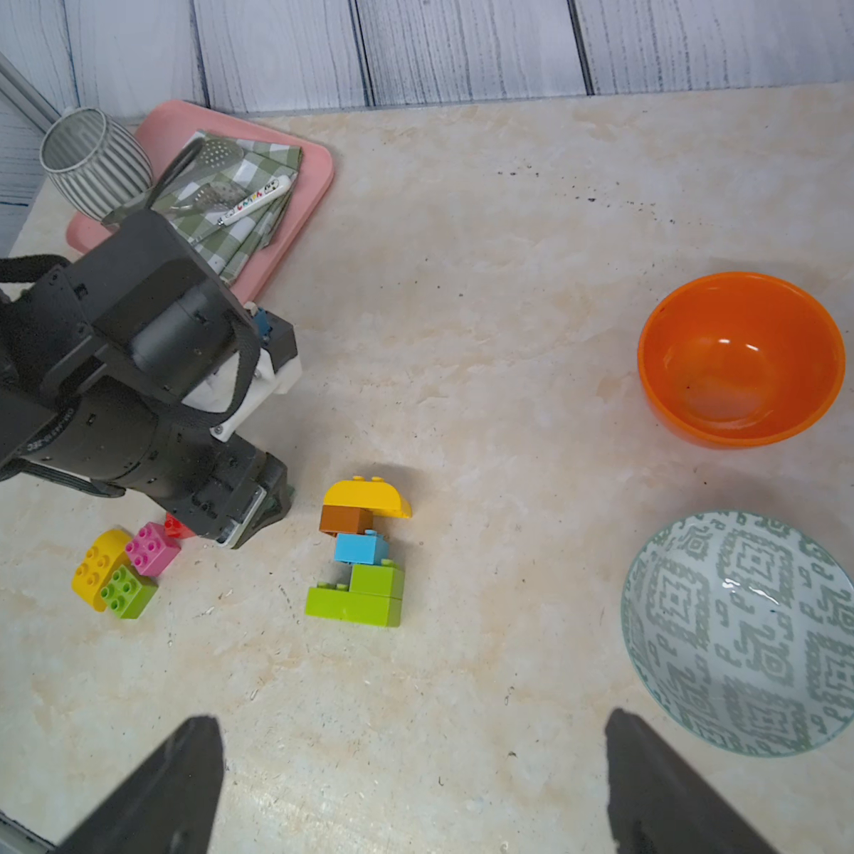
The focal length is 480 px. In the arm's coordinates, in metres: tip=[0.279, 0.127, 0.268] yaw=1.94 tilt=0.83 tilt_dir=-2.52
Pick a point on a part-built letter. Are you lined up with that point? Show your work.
Part-built letter: pixel (361, 554)
Spot straight below the gripper: (516, 661)
Offset right in the image ~ -0.104 m
Offset up in the image ~ 0.066 m
Image right, in the arm's axes = (cos(yaw), sin(yaw)) = (cos(1.94), sin(1.94)) = (-0.361, 0.933)
Image up, in the arm's axes = (-sin(yaw), cos(yaw)) = (-0.933, -0.361)
Move = offset right * image right + offset up * image up = -0.104 * (-0.361, 0.933) + 0.066 * (-0.933, -0.361) = (-0.024, -0.121) m
New position = tip + move = (0.279, 0.127) + (-0.024, -0.121) = (0.255, 0.006) m
Length of the move = sqrt((-0.024)**2 + (-0.121)**2) = 0.123 m
Lined up (within 0.02 m)? 0.123 >= 0.02, so no
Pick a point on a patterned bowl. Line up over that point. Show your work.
Patterned bowl: pixel (748, 630)
Spot straight below the gripper: (516, 661)
Offset right in the image ~ 0.137 m
Offset up in the image ~ 0.020 m
Image right, in the arm's axes = (cos(yaw), sin(yaw)) = (cos(1.94), sin(1.94)) = (-0.361, 0.933)
Image up, in the arm's axes = (-sin(yaw), cos(yaw)) = (-0.933, -0.361)
Move = offset right * image right + offset up * image up = 0.137 * (-0.361, 0.933) + 0.020 * (-0.933, -0.361) = (-0.068, 0.121) m
New position = tip + move = (0.279, 0.127) + (-0.068, 0.121) = (0.211, 0.248) m
Length of the move = sqrt((-0.068)**2 + 0.121**2) = 0.139 m
Lined up to begin with (within 0.02 m)? 0.139 >= 0.02, so no
